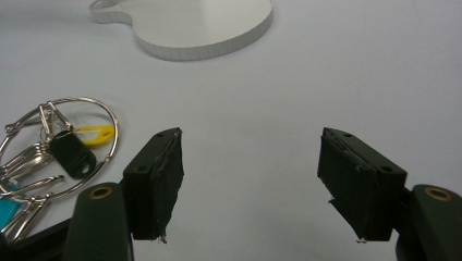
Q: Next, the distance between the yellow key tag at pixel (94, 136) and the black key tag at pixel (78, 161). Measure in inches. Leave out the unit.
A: 1.1
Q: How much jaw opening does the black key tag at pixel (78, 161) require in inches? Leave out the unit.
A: 0.9
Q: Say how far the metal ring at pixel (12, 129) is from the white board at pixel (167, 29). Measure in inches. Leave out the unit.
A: 6.7
